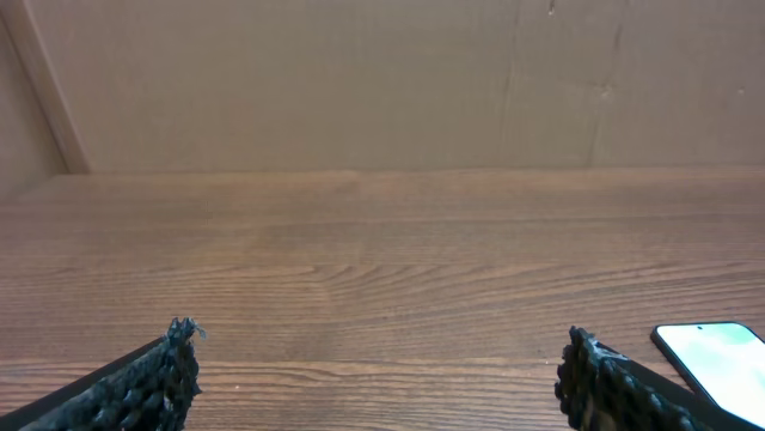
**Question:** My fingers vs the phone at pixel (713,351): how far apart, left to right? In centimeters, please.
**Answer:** right by 25

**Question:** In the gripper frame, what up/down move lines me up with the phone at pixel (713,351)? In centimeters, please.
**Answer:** down by 15

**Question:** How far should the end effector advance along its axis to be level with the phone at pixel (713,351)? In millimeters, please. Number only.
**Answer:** 146

